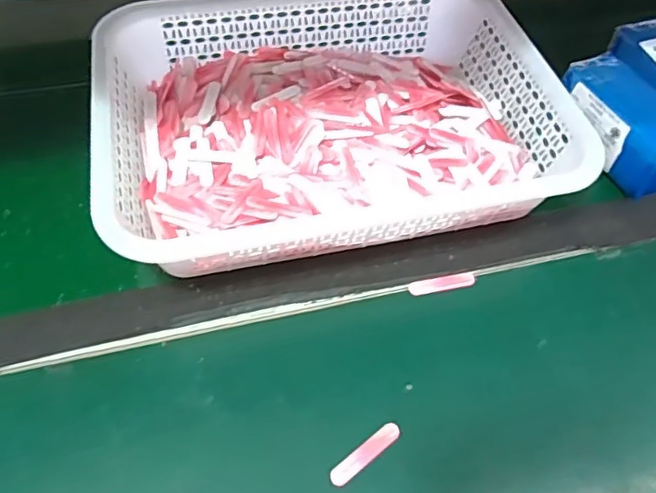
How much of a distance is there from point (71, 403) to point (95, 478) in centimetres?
4.8

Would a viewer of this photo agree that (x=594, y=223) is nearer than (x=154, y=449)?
No

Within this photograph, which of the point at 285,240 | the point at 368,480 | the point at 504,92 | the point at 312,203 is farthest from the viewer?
the point at 504,92

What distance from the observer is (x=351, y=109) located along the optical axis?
0.495 m

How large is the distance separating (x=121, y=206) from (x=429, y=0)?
352 mm

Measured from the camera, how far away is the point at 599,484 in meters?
0.368

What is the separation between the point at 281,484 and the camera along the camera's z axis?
1.172 ft

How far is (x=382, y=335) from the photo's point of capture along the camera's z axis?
0.409 m

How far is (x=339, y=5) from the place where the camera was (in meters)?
0.518

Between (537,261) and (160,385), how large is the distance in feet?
0.949

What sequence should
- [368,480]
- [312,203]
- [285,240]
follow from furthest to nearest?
1. [312,203]
2. [285,240]
3. [368,480]

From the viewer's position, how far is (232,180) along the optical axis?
456mm

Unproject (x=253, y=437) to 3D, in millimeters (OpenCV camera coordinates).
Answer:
(-46, 117, 370)

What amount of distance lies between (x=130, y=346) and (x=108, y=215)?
91 mm

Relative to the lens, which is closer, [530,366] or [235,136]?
[530,366]

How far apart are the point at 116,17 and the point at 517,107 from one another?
1.142 ft

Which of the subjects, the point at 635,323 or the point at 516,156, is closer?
the point at 635,323

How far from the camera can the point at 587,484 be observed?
0.368 m

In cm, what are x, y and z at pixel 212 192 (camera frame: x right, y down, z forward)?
(-9.1, -4.4, 45.0)

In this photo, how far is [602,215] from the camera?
0.470 metres

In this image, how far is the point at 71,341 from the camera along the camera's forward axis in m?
0.395

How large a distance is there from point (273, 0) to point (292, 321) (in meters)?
0.292

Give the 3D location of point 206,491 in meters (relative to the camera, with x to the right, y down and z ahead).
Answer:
(-0.071, 0.142, 0.354)
